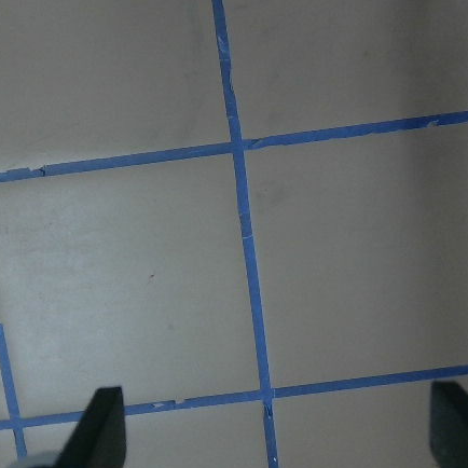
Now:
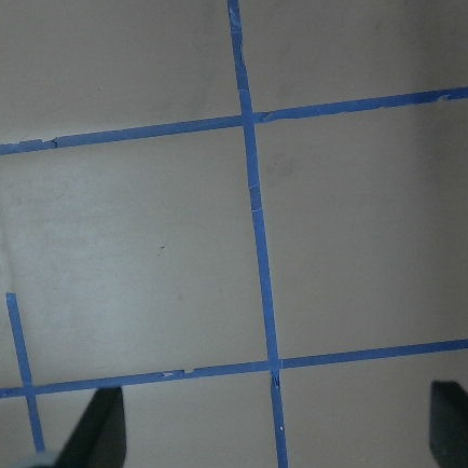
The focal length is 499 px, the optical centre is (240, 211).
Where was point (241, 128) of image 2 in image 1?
[230, 155]
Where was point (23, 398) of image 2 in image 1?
[10, 431]
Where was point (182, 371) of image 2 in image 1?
[173, 402]
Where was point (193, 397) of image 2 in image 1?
[184, 428]
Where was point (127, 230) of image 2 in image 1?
[116, 258]
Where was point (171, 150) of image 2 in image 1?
[161, 177]
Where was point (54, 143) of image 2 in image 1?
[42, 172]
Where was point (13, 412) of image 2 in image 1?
[0, 446]
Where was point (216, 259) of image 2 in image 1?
[206, 287]
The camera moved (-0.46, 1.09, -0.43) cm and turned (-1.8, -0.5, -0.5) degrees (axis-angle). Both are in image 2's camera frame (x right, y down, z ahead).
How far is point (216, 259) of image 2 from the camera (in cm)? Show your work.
Match in image 1: (206, 287)
Lens distortion: small
With the camera's turn undone = (206, 287) rotated by (1.8, 0.5, 0.5) degrees = (210, 271)
Shift in y = 271 - 259 = 12 px
Pixels from centre = 271 - 211 = 60 px
Depth = (focal length * move down - pixels from centre * move ahead) / shift = (499 * 1.09 - 60 * (-0.43)) / 12 = (543.91 - (-25.8)) / 12 = 569.71 / 12 = 47.5 cm
